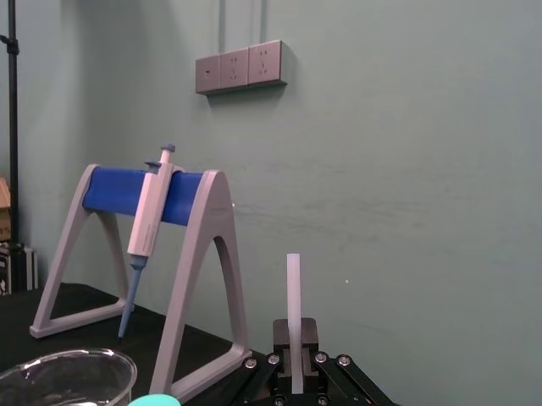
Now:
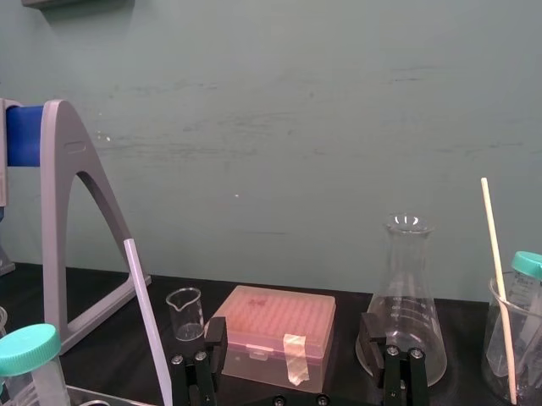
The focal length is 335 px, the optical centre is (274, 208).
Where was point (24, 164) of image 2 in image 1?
[173, 221]
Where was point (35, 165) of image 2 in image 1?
[182, 224]
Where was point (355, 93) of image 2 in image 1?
[501, 194]
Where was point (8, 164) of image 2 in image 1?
[162, 219]
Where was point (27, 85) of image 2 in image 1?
[181, 151]
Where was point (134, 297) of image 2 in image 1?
[232, 372]
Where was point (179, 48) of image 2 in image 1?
[316, 133]
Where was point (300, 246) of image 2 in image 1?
[411, 354]
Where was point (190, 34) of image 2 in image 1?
[328, 121]
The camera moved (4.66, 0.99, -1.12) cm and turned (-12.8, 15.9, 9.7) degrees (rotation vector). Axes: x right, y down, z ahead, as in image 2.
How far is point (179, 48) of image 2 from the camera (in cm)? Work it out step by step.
In image 1: (316, 133)
Lens distortion: small
Corrected for the turn = (316, 133) rotated by (12.8, -15.9, -9.7) degrees = (201, 49)
Parallax in x = 201 − 179 = 22 px
Pixels from centre = 201 − 274 = -73 px
Depth = (focal length × move right − pixels from centre × move ahead) ÷ parallax = (335 × 4.66 − (-73) × (-1.12)) ÷ 22 = (1561.1 − 81.76) ÷ 22 = 1479.34 ÷ 22 = 67.2 cm
